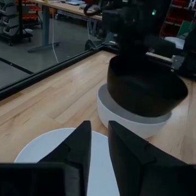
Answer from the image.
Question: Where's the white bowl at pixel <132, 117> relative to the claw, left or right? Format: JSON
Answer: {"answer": "right"}

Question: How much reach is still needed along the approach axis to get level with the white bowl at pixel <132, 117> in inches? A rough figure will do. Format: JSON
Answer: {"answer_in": 8}

